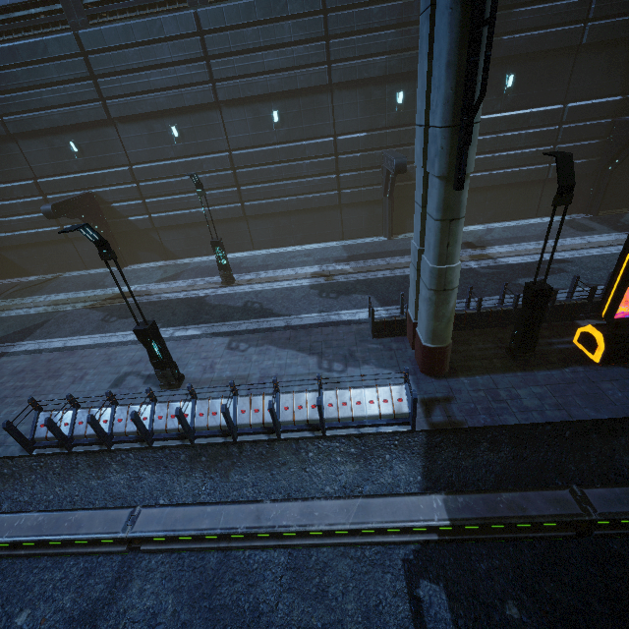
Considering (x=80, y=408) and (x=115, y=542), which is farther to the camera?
(x=80, y=408)

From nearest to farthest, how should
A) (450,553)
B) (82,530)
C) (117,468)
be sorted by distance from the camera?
(450,553), (82,530), (117,468)

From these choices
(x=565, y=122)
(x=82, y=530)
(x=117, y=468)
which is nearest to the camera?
(x=82, y=530)

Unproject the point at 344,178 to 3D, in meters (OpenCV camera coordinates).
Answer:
(1.75, -7.97, 18.41)

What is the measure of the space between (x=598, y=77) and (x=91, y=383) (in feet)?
88.4

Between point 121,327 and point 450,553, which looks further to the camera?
point 121,327

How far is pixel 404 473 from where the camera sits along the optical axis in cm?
799

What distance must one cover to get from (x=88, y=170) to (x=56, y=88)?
3978 millimetres

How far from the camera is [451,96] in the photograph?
19.1 ft

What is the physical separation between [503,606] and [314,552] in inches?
147

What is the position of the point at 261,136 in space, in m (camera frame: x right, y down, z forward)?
(-2.93, -9.93, 17.52)

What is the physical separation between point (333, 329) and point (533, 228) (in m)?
14.5

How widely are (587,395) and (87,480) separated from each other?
13.8 metres

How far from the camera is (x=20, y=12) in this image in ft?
49.8

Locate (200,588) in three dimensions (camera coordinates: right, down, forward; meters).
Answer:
(-2.44, 5.87, 6.75)

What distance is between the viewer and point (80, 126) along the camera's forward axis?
1744 cm

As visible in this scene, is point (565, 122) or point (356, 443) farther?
point (565, 122)

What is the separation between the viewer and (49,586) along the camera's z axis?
23.4 feet

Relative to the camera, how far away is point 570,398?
27.2 ft

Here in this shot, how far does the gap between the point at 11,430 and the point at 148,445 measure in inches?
144

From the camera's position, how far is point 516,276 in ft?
45.6

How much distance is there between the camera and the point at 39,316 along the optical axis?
54.4 feet

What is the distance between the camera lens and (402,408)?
823cm
